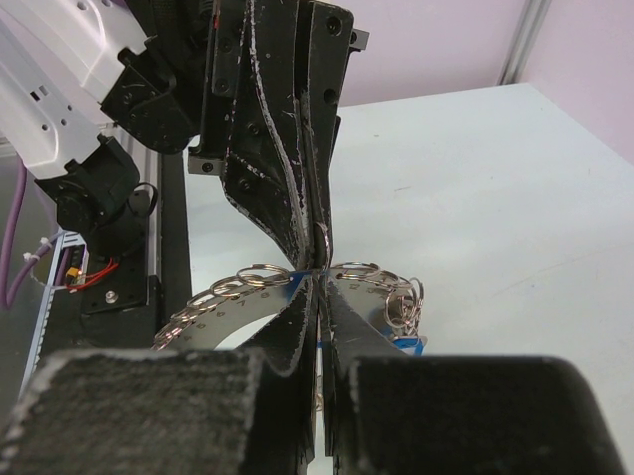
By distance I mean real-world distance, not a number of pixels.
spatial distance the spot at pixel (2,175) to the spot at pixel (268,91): 0.659 meters.
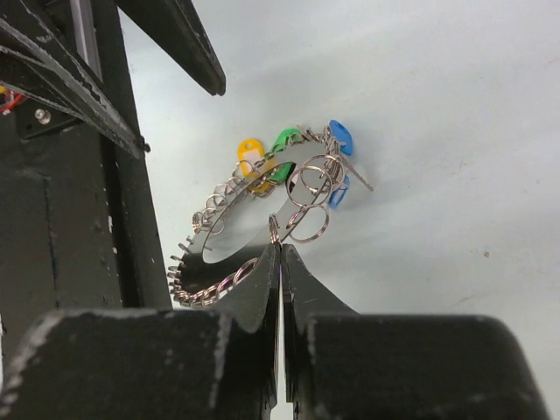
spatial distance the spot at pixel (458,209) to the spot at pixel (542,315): 0.091 meters.
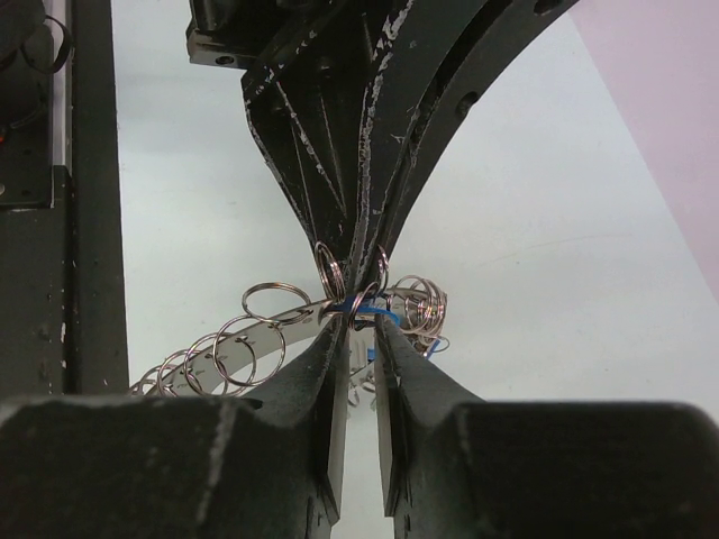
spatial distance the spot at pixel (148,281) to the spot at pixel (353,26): 0.311 meters.
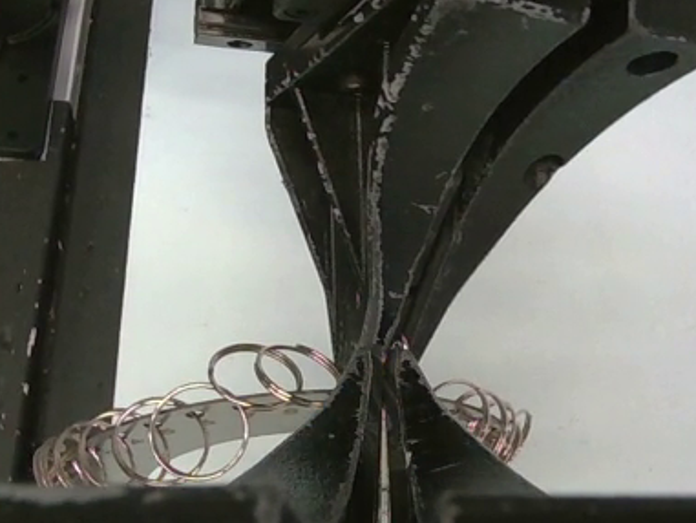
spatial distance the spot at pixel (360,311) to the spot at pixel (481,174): 0.048 meters.
